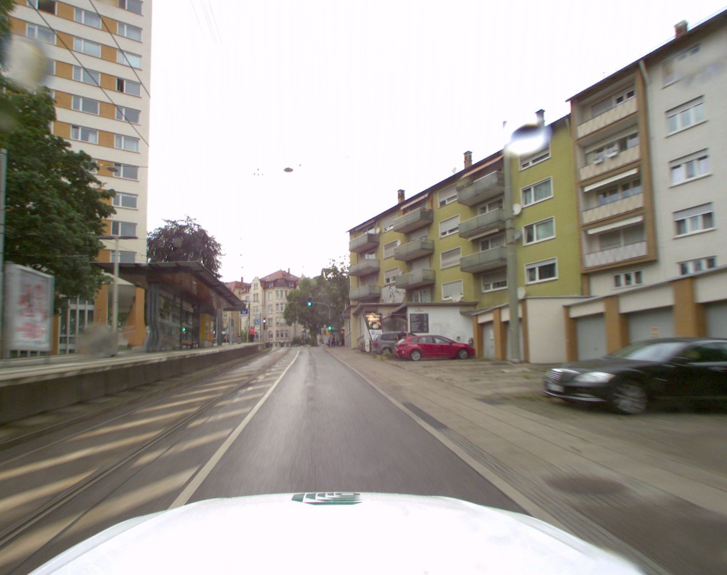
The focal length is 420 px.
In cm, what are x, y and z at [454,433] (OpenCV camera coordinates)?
(135, 218, 629)

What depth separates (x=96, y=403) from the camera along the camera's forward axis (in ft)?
26.0

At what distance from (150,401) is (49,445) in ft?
13.0

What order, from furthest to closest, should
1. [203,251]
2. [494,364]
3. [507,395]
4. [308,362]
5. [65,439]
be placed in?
[203,251]
[308,362]
[494,364]
[507,395]
[65,439]

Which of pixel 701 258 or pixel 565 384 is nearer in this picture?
pixel 565 384

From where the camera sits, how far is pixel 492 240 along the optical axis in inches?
1352

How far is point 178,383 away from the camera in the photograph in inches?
482

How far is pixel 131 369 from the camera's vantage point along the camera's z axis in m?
11.0

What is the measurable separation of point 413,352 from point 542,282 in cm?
1205

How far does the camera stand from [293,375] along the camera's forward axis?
15542 millimetres

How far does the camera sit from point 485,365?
18887mm

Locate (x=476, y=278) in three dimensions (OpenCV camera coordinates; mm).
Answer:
(8821, -607, 34921)

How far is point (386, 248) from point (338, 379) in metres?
31.9

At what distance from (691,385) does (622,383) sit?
125cm

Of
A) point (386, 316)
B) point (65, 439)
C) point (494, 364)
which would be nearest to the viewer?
point (65, 439)

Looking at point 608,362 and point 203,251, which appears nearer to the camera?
point 608,362

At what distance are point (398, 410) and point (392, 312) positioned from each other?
2679cm

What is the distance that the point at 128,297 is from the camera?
42076 mm

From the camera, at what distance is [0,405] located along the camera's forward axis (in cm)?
615

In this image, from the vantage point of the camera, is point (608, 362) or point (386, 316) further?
point (386, 316)

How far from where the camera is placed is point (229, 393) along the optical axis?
10204 millimetres

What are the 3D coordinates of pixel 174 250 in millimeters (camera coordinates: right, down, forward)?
(-26043, -4937, 55636)

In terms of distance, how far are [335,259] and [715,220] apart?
43584 millimetres
